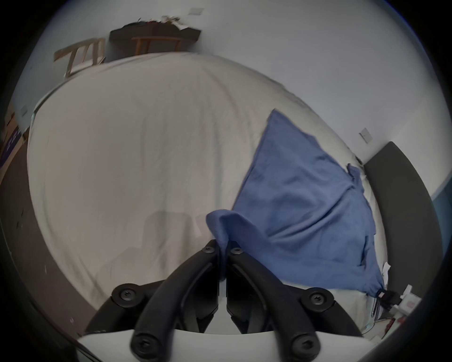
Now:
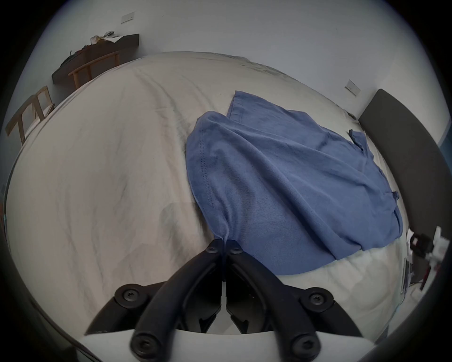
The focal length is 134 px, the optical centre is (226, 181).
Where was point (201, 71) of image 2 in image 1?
[250, 86]
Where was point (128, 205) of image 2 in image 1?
[216, 133]
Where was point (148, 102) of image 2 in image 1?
[220, 93]
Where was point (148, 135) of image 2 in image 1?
[224, 110]
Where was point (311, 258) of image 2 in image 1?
[301, 198]
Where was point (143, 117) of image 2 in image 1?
[219, 100]
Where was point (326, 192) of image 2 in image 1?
[315, 177]
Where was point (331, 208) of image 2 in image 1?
[316, 185]
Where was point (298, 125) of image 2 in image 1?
[307, 142]
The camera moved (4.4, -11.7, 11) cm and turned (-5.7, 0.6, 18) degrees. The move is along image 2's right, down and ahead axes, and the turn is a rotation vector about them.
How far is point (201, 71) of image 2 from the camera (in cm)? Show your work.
In image 1: (250, 86)
Lens distortion: too large to triangulate
Depth by eye ≈ 35.8 cm
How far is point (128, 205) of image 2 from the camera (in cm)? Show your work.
In image 1: (216, 133)
Lens distortion: too large to triangulate
Depth by eye ≈ 10.3 cm
